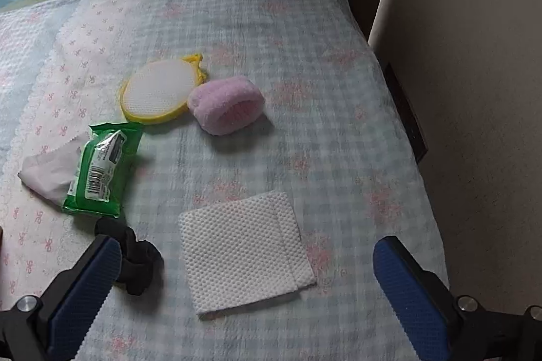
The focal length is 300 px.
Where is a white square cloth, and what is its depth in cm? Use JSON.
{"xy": [244, 253], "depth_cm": 26.5}
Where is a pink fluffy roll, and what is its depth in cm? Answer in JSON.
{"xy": [227, 105], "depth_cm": 30.0}
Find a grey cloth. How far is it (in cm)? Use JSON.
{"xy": [49, 170], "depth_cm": 31.3}
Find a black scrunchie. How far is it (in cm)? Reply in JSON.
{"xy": [140, 260], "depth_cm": 23.5}
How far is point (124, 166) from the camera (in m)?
0.300
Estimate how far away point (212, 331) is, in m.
0.228
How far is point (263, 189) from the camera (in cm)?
29.7
